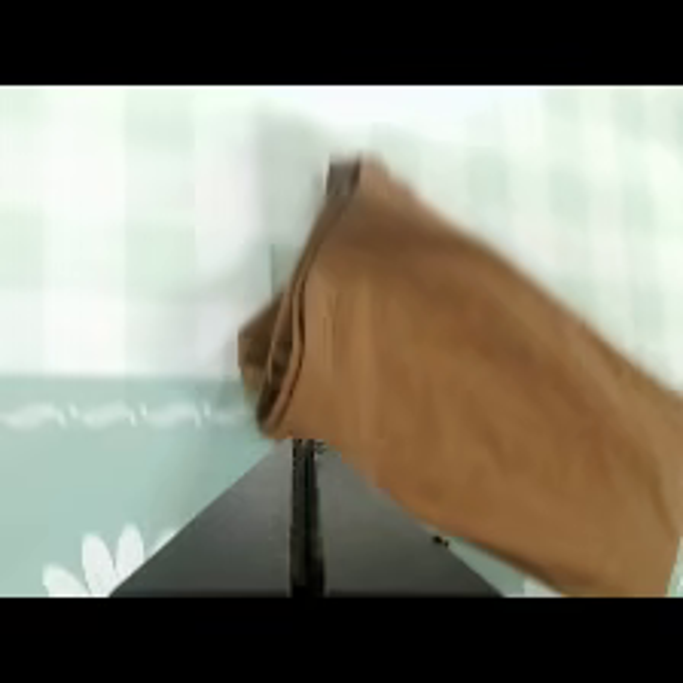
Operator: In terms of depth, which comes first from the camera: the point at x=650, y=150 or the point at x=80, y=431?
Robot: point at x=80, y=431
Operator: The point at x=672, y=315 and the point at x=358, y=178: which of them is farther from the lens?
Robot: point at x=672, y=315
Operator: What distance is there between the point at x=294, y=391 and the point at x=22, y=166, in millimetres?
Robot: 173
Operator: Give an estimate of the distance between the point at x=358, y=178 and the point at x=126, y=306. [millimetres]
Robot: 155
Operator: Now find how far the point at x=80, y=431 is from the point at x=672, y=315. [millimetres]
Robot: 452
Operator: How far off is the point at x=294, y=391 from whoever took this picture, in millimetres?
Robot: 386
